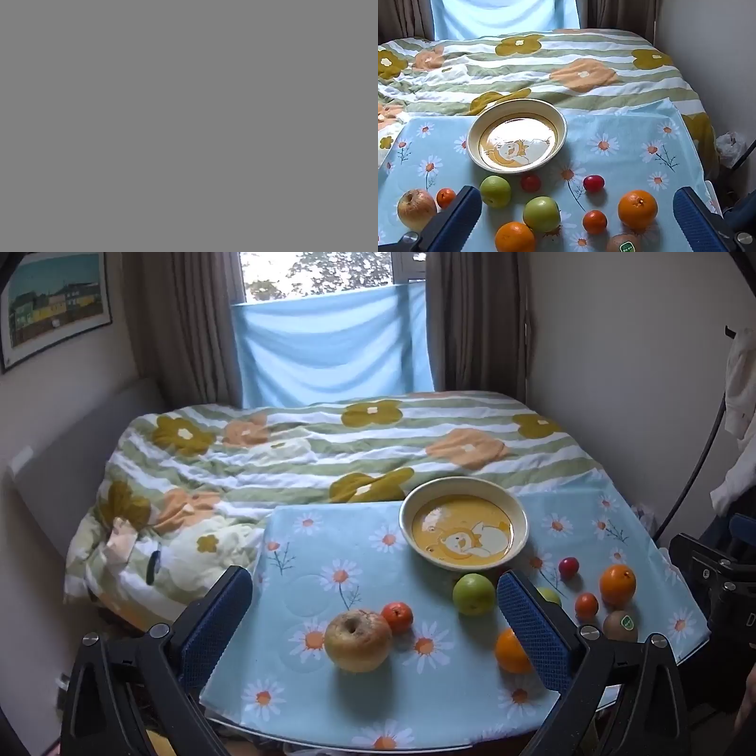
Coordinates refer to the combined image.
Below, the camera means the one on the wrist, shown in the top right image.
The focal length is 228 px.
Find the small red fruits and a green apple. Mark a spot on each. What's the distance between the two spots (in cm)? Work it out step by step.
Small red fruits: pixel (594, 183), depth: about 35.8 cm
Green apple: pixel (541, 214), depth: about 29.3 cm
Gap across the image: about 8.2 cm
Depth gap = 35.8 - 29.3 = 6.5 cm
Distance = sqrt(gap across the image^2 + depth gap^2) = sqrt(8.2^2 + 6.5^2) = 10.5 cm
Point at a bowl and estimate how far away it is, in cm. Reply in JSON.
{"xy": [517, 142], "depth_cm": 44.3}
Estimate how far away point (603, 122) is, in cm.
49.5
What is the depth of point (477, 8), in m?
1.41
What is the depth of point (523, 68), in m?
1.02
